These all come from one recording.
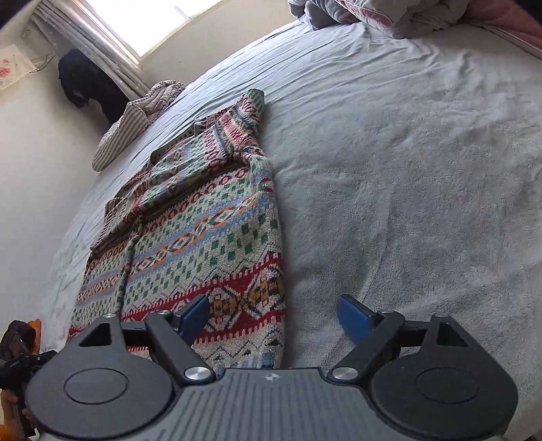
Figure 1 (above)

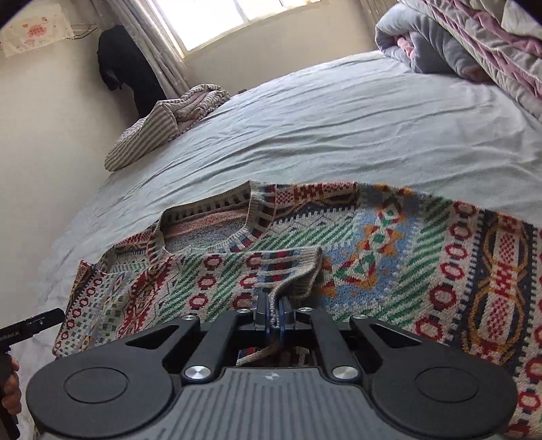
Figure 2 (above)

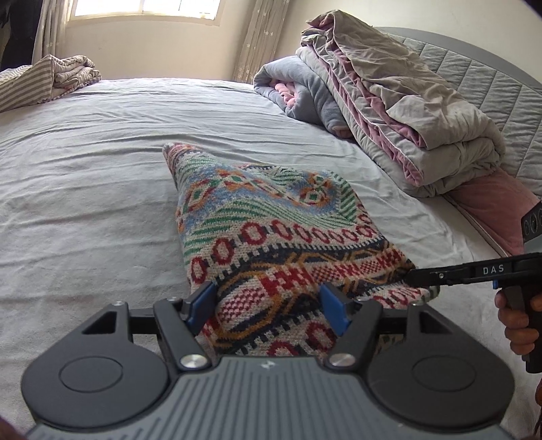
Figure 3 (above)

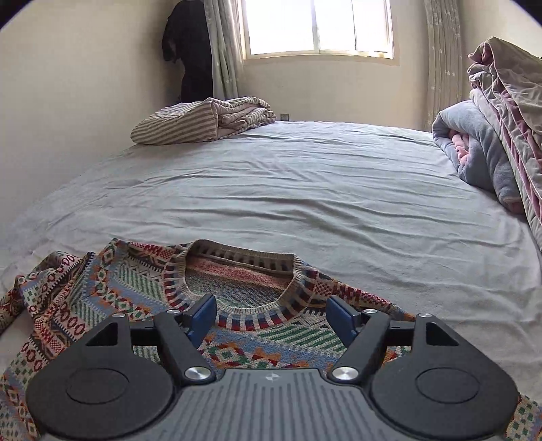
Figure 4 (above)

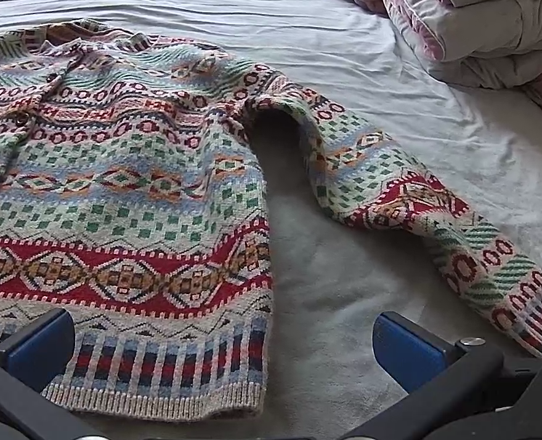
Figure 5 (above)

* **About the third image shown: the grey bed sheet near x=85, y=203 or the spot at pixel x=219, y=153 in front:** grey bed sheet near x=85, y=203
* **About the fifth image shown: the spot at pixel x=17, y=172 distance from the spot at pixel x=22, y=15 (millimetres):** 482
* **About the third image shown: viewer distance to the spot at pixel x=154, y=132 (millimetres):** 443
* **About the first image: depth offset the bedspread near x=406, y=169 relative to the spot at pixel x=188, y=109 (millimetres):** -583
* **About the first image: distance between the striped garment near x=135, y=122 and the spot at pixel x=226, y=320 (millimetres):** 1240
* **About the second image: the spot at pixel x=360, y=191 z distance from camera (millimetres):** 221
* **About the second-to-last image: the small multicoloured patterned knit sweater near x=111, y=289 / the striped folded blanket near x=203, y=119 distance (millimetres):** 803
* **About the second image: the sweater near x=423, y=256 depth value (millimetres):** 151
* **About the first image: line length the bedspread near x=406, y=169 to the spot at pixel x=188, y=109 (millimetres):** 809
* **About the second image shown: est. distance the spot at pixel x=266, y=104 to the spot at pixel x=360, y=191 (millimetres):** 608
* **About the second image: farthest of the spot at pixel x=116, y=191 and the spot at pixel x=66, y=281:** spot at pixel x=116, y=191
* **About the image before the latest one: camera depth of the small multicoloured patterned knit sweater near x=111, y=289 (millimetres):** 285
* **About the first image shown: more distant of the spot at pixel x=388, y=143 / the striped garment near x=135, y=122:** striped garment near x=135, y=122
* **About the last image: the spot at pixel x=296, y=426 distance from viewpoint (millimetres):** 224
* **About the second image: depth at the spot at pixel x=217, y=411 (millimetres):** 43
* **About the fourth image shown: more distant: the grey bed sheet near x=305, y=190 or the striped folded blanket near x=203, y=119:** striped folded blanket
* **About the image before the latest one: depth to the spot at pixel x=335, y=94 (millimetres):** 1854
